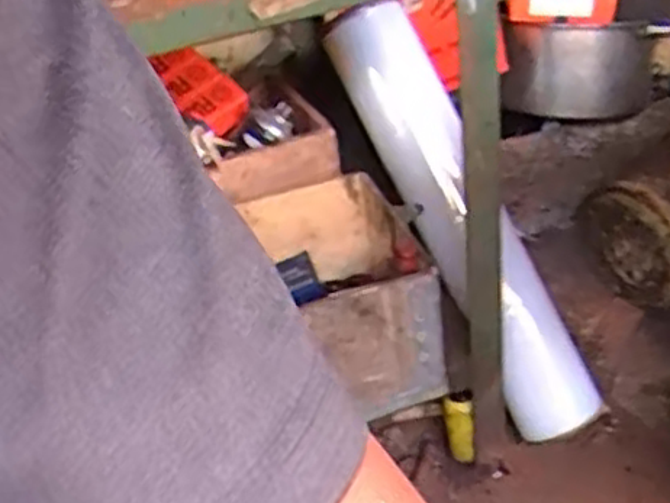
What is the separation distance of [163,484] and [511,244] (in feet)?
2.704

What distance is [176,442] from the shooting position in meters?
0.214

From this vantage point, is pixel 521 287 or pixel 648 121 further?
pixel 648 121

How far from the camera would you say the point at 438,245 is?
0.986m

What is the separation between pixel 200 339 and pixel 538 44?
3.111ft

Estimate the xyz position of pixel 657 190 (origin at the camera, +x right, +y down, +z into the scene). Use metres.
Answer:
(0.363, -0.068, 1.009)

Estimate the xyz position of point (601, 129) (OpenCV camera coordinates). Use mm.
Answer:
(352, -161, 1188)

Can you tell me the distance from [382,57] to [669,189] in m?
0.370

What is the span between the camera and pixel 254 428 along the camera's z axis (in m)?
0.221

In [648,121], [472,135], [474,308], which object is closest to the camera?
[472,135]

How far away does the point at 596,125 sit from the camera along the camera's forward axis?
3.873 ft

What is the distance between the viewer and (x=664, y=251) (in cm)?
103.4

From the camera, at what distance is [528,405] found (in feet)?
3.259

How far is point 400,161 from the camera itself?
97.7 centimetres

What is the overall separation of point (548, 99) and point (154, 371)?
99.7 centimetres

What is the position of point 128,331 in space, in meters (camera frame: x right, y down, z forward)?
(-0.048, 0.019, 0.214)

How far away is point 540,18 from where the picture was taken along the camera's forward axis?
1.071 metres

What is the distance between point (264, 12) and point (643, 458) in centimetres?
64.0

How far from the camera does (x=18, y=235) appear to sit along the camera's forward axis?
8.07 inches

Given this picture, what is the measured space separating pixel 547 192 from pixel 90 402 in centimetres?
106.7

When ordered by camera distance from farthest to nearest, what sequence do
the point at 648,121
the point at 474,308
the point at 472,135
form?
the point at 648,121
the point at 474,308
the point at 472,135

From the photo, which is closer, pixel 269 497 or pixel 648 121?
pixel 269 497

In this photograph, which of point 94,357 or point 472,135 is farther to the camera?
point 472,135
